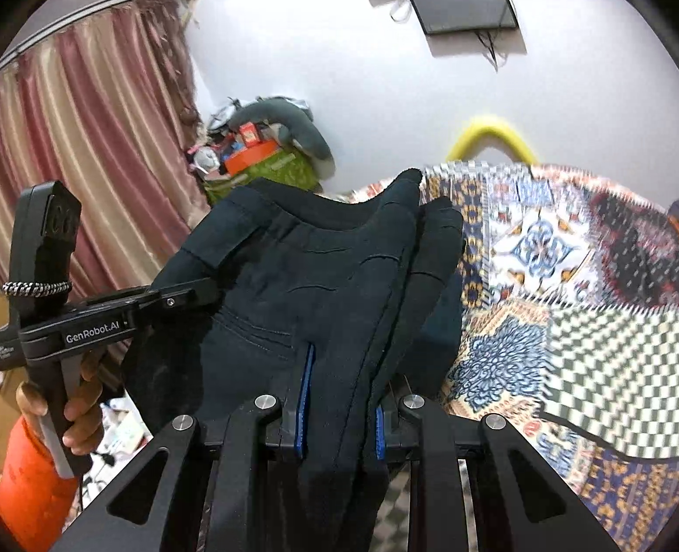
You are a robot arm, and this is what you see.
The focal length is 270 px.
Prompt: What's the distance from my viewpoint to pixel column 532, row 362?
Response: Approximately 188 millimeters.

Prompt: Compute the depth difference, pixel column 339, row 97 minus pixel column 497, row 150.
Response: 198 millimeters behind.

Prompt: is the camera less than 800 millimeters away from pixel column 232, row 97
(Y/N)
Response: N

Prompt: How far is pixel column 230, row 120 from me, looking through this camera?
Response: Looks like 1334 millimeters.

